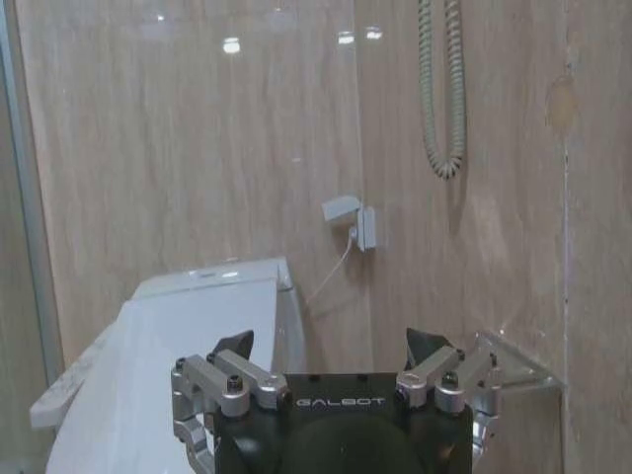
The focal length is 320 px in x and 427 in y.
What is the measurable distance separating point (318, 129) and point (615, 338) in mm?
881

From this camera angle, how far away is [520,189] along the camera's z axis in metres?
0.340

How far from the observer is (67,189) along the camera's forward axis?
98.9cm

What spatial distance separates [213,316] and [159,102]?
59.0cm

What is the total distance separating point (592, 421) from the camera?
0.858 feet

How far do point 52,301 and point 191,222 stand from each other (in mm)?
485

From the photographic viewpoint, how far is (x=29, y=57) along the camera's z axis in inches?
37.55

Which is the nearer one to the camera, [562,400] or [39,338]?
[562,400]

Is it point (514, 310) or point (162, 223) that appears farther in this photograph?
point (162, 223)

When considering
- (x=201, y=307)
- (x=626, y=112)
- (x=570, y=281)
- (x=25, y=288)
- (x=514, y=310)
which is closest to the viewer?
(x=626, y=112)

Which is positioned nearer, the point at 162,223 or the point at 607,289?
the point at 607,289

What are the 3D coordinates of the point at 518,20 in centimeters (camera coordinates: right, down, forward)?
(20.9, -17.3, 32.7)

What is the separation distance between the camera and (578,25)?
26.0 cm

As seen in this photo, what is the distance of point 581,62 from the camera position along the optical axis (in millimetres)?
260

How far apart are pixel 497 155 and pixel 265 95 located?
78.5 centimetres

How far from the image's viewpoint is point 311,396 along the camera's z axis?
0.437 feet

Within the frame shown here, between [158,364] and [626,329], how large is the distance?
69.5 centimetres

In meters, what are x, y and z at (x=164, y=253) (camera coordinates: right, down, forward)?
(-0.499, 0.028, 1.022)

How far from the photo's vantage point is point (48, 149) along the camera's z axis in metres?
0.977

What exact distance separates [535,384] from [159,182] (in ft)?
3.391

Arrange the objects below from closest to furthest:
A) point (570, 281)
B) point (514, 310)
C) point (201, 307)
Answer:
point (570, 281) < point (514, 310) < point (201, 307)

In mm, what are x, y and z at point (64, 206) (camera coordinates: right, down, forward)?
(-805, -82, 992)

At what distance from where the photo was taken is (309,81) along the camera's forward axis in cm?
101.0
